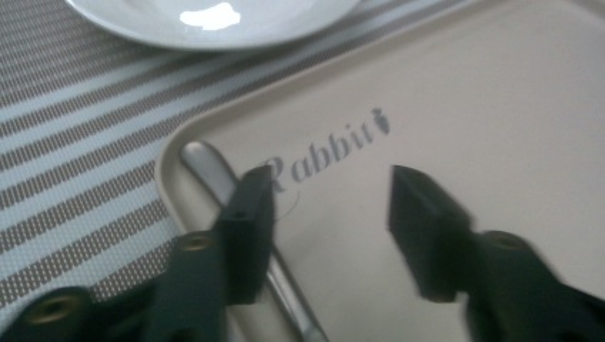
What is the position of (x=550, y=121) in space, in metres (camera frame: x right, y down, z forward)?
(0.160, -0.031, 0.197)

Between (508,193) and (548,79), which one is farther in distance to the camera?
(548,79)

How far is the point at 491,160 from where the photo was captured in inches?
6.91

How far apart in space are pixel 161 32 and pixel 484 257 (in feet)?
0.63

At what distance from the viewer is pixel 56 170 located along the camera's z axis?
0.15 meters

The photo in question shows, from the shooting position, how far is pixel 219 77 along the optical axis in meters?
0.20

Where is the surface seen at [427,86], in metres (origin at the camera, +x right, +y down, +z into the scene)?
(0.083, -0.056, 0.203)

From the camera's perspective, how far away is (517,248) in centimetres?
6.6

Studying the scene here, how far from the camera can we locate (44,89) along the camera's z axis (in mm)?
179

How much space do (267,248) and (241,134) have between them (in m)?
0.09

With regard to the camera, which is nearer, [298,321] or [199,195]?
[298,321]

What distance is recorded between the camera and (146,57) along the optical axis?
0.659ft

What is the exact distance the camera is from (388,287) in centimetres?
13.3

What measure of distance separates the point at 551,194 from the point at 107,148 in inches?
9.40

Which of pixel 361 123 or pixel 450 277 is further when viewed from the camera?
pixel 361 123

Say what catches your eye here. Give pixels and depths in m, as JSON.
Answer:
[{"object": "striped mat", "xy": [77, 164], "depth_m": 0.154}, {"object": "metal utensil handle", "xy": [214, 171], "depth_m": 0.155}, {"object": "tray", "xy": [498, 107], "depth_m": 0.199}]

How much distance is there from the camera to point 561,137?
190mm

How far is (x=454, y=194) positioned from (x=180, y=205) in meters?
0.14
